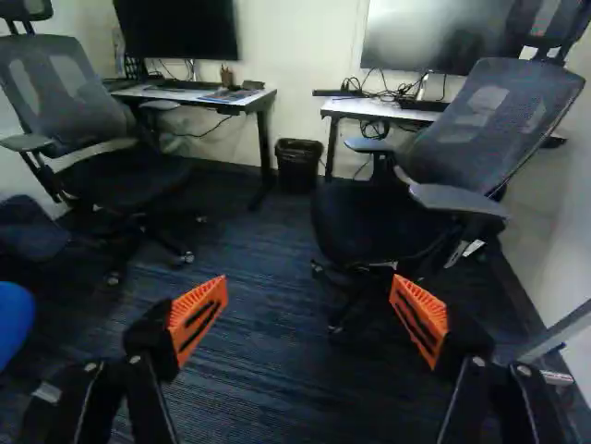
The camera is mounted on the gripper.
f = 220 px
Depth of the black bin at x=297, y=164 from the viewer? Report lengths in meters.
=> 1.761 metres
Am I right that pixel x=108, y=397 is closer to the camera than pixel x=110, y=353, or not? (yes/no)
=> yes
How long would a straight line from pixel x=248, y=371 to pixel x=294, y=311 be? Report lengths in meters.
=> 0.319 metres
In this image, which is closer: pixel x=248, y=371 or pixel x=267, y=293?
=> pixel x=248, y=371
